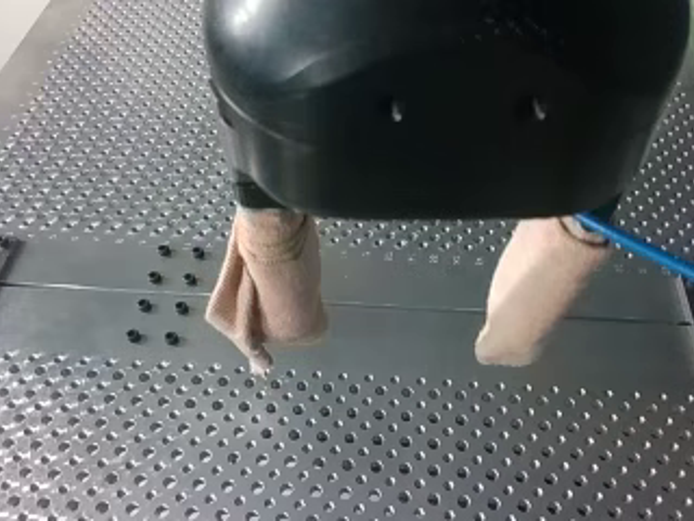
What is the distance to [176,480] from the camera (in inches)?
17.80

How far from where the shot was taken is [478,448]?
1.510ft

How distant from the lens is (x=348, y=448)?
18.25 inches

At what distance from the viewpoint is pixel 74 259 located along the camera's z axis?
0.585m

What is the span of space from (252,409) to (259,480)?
55 millimetres

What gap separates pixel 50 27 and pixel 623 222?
0.703 m

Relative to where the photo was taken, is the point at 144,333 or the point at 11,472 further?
the point at 144,333

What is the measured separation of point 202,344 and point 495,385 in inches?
9.06

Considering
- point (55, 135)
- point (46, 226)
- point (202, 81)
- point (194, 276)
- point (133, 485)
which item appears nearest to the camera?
point (133, 485)

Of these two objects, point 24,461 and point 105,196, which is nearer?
point 24,461

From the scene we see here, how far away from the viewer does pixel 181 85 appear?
74.9 centimetres

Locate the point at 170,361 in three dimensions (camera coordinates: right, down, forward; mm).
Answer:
(-136, 78, 514)

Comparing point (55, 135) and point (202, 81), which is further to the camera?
point (202, 81)

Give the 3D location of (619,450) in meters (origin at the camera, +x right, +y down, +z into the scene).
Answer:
(0.192, 0.134, 0.457)

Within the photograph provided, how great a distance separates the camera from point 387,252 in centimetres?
58.2

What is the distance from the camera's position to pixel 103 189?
641 millimetres

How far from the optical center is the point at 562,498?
43.6cm

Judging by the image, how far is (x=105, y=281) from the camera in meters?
0.568

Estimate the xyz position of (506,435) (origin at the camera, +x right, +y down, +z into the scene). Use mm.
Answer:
(114, 125, 466)

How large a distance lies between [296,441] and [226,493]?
5.8 centimetres

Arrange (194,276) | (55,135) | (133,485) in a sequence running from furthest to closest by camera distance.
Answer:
1. (55,135)
2. (194,276)
3. (133,485)

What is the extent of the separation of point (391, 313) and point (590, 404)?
168 millimetres

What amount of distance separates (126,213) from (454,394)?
34.3 centimetres
